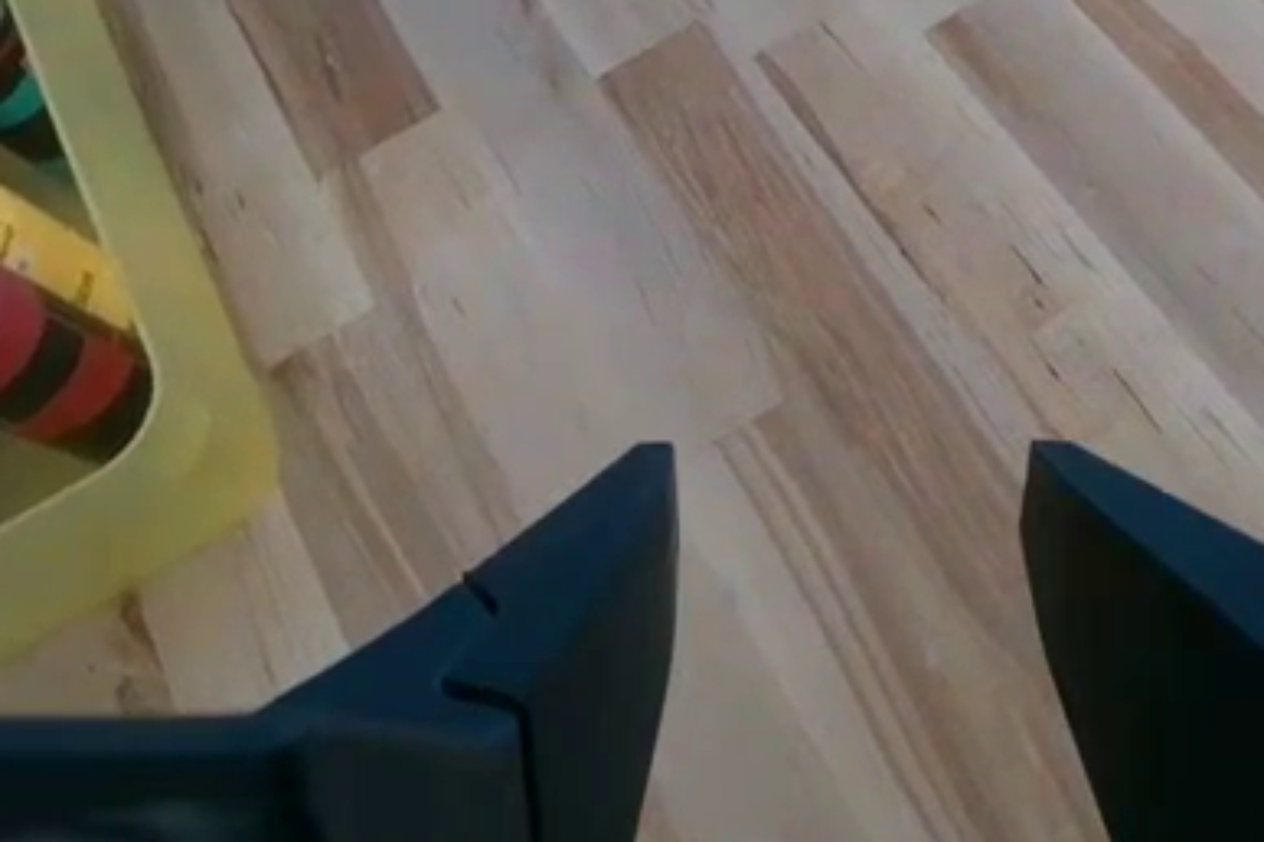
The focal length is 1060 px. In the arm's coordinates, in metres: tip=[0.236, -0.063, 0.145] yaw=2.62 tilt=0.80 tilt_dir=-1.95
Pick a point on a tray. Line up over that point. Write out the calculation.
Tray: at (161, 367)
Going straight down, the gripper lands at: (907, 649)
Error right in the picture ~ -0.154 m
Error up in the picture ~ 0.052 m
Picture right, in the arm's axes = (cos(yaw), sin(yaw)) = (cos(2.62), sin(2.62)) = (-0.867, 0.498)
Picture up, in the arm's axes = (-sin(yaw), cos(yaw)) = (-0.498, -0.867)
Move = error right * picture right + error up * picture up = -0.154 * (-0.867, 0.498) + 0.052 * (-0.498, -0.867) = (0.108, -0.122) m
New position = tip + move = (0.236, -0.063) + (0.108, -0.122) = (0.344, -0.185) m
Length of the move = sqrt(0.108**2 + (-0.122)**2) = 0.163 m
Lined up to begin with (within 0.02 m)? 0.163 >= 0.02, so no
